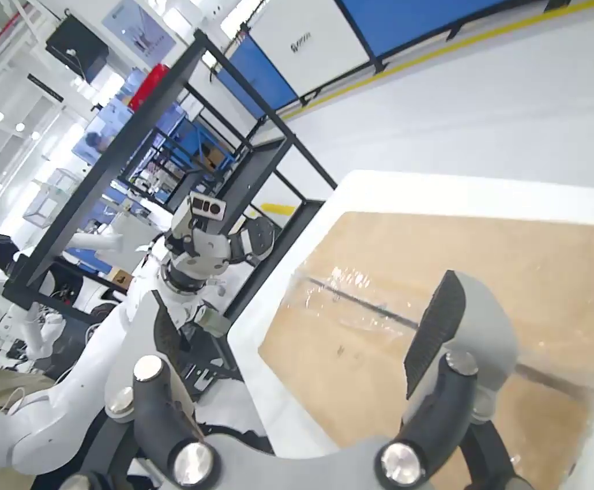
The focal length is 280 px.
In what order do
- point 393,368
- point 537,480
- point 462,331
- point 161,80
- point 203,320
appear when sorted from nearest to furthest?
point 462,331 → point 537,480 → point 393,368 → point 161,80 → point 203,320

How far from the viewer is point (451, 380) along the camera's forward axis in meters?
0.068

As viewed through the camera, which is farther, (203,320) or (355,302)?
(203,320)

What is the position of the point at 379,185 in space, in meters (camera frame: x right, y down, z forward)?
(0.192, -0.135, 0.659)

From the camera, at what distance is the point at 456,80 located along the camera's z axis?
1.768 metres

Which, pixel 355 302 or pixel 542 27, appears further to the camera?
pixel 542 27

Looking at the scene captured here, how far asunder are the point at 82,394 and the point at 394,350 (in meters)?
0.506

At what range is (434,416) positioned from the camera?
0.062 m

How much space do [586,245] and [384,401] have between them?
184mm

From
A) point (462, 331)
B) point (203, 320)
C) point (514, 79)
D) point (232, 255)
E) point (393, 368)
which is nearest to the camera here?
point (462, 331)

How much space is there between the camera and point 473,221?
0.803 ft

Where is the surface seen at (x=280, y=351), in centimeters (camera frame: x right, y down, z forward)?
(-2.2, 13.3, 33.2)

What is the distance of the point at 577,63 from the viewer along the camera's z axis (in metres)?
1.174

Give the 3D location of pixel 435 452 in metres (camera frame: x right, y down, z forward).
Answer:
(0.030, 0.046, 0.056)

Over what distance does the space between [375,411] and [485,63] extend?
87.43 inches

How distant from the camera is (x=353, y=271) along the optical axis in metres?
0.315

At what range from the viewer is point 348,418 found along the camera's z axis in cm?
22.6

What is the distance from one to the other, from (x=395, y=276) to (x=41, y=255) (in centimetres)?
80.4

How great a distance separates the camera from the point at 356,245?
1.108 ft

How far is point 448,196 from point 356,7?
8.540 feet

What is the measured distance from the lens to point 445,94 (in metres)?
1.764

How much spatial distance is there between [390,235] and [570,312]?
0.173 meters

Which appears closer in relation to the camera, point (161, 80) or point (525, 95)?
point (161, 80)
